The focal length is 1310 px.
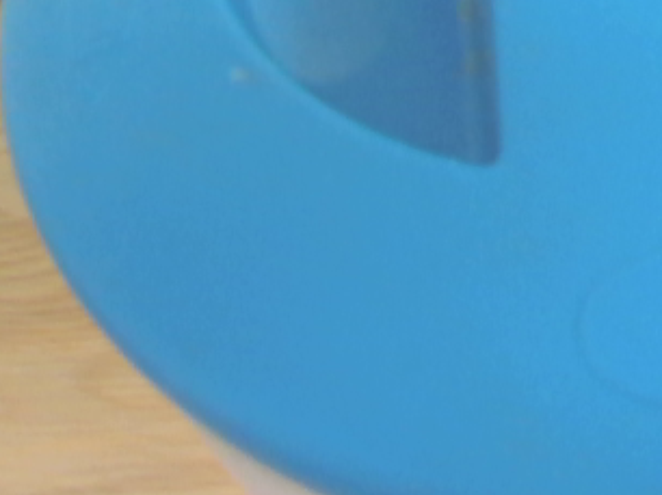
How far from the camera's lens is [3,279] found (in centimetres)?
46.7

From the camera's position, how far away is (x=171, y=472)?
42.5 cm

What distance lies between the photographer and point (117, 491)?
42.2cm

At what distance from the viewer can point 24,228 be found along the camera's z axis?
480 millimetres

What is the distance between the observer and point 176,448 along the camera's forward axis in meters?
0.429

